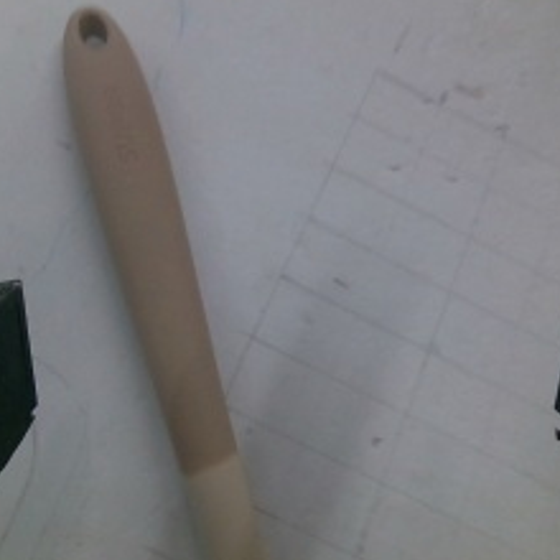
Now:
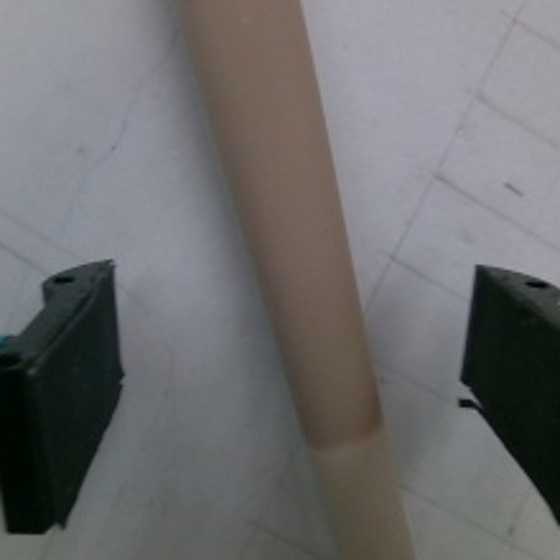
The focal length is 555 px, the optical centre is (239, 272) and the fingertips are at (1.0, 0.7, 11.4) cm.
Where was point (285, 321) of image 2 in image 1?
[163, 383]
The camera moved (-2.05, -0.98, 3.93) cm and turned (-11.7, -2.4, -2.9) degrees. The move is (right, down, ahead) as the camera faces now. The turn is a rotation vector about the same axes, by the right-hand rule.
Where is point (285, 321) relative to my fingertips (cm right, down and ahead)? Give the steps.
Same point in image 1: (163, 383)
Lens distortion: small
Without the rotation = (163, 383) rotated by (11.7, 2.4, 2.9) degrees = (185, 265)
Shift in x = 185 − 285 = -100 px
Pixels from centre = 185 − 239 = -54 px
Depth = (focal length × move right − pixels from centre × move ahead) / shift = (555 × (-2.05) − (-54) × 3.93) / (-100) = (-1137.75 − (-212.22)) / (-100) = -925.53 / (-100) = 9.3 cm
Right of the camera = (x − centre x) × depth / focal length = (285 − 239) × 9.3 / 555 = 0.8 cm
Down from the camera = (y − centre y) × depth / focal length = (321 − 272) × 9.3 / 555 = 0.8 cm
Offset = (right, down, depth) − fingertips = (0.8, 0.8, 9.3) − (1.0, 0.7, 11.4) = (-0.2, 0.1, -2.1) cm
Would closing now pinch that exact spot? yes
